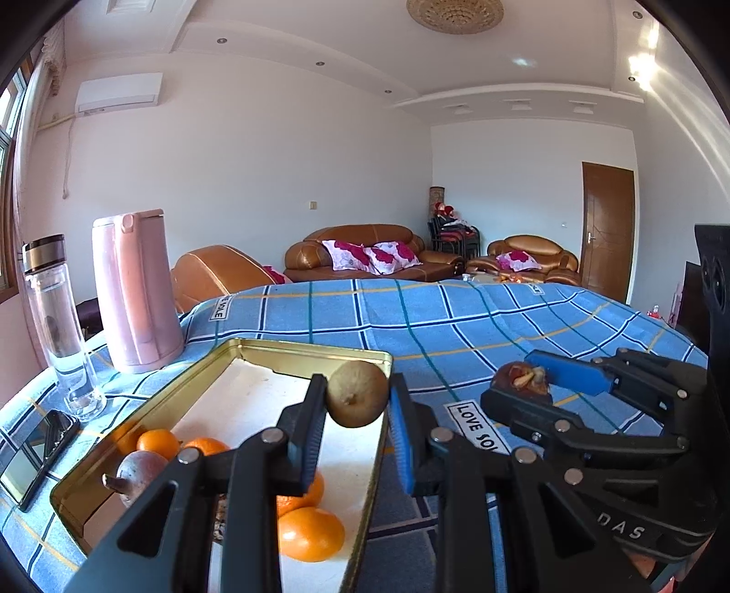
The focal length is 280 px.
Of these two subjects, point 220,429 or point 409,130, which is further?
point 409,130

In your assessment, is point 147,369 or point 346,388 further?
point 147,369

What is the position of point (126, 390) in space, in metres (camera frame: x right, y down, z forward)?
(-0.297, 0.101, 0.258)

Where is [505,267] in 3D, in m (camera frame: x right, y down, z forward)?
(1.814, -0.537, 3.037)

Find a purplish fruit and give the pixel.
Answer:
[139,470]

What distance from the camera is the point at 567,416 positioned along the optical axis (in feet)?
0.276

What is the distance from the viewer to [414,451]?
72 millimetres

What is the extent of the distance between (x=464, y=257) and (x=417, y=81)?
2.632 meters

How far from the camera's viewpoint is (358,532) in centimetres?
10.2

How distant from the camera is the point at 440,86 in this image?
2.748m

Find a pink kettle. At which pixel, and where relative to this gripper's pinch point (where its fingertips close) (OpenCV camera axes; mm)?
(134, 288), offset (-257, -62, 116)

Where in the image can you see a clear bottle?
(57, 319)

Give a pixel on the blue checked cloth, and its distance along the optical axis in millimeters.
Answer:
(456, 319), 448 millimeters

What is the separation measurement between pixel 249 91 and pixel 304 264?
191.6 cm

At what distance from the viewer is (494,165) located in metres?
3.561

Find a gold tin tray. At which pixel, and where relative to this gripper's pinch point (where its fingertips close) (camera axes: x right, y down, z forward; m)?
(296, 349), offset (-0.066, 0.007, 0.171)

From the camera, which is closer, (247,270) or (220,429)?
(220,429)

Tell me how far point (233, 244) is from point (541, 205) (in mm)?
4093

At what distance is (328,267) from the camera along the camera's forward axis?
2553 mm

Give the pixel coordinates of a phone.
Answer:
[39, 452]

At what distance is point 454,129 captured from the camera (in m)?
3.799

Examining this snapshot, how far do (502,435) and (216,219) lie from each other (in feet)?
8.461

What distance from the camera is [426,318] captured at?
17.69 inches
